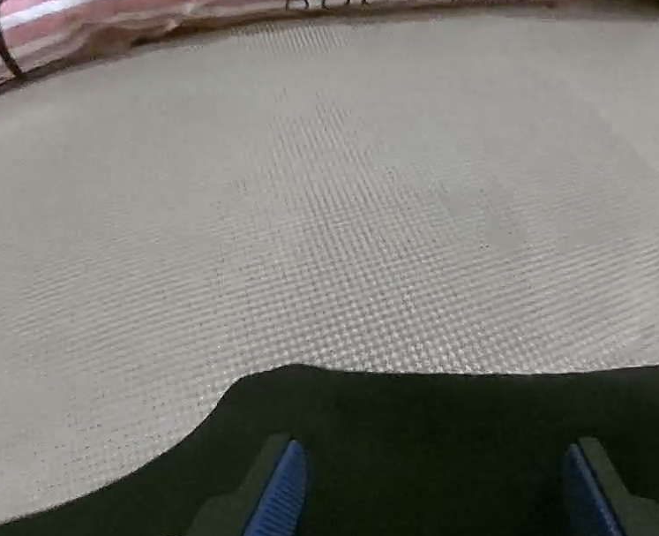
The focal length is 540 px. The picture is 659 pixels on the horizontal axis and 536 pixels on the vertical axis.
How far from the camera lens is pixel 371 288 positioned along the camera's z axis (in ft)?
0.642

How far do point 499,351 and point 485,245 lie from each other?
0.159 ft

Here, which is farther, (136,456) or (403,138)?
(403,138)

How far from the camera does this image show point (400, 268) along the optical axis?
0.201 meters

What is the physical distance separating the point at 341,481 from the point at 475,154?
16.9 cm

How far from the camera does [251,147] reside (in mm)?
252

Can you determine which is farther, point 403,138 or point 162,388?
point 403,138

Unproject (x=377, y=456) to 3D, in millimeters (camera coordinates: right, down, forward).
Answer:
(11, 49, 134)

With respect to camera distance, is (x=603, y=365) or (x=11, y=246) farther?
(x=11, y=246)

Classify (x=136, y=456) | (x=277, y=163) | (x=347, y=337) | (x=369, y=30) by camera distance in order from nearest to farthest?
(x=136, y=456) → (x=347, y=337) → (x=277, y=163) → (x=369, y=30)

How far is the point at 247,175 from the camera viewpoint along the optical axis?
0.785 feet

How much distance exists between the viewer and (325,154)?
246 millimetres

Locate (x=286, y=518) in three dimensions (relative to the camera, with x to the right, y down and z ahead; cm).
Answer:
(-1.0, 5.1, 10.4)

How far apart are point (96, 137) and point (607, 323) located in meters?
0.260

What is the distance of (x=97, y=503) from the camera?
0.140m

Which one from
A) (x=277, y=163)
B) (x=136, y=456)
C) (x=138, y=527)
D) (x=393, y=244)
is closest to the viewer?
(x=138, y=527)

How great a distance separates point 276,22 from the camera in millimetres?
334

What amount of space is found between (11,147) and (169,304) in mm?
168

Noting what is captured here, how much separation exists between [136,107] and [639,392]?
0.276m

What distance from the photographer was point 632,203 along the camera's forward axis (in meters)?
0.221

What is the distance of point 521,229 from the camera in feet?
0.694

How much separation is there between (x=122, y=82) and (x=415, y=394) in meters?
0.261

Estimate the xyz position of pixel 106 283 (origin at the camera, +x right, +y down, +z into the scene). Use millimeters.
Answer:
(-90, 5, 205)
